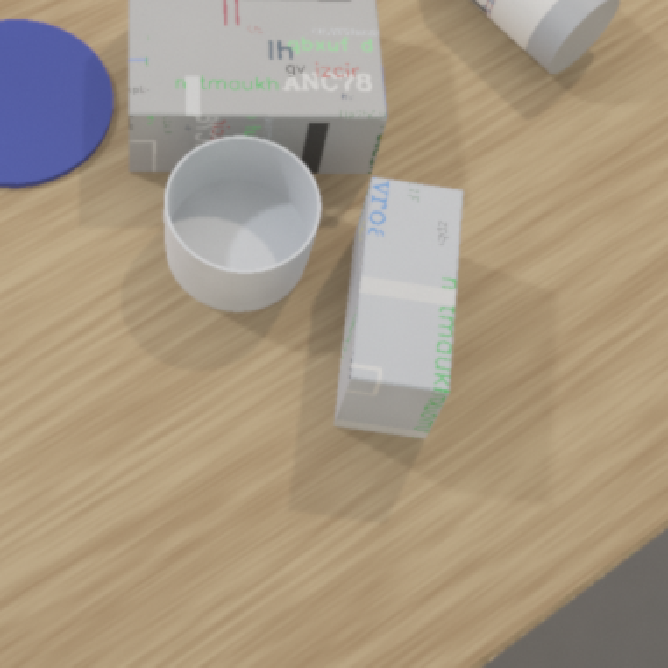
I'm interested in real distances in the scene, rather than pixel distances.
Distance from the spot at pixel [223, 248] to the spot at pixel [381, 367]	11cm
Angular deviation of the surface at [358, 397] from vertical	0°
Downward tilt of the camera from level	65°
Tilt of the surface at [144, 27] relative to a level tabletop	0°
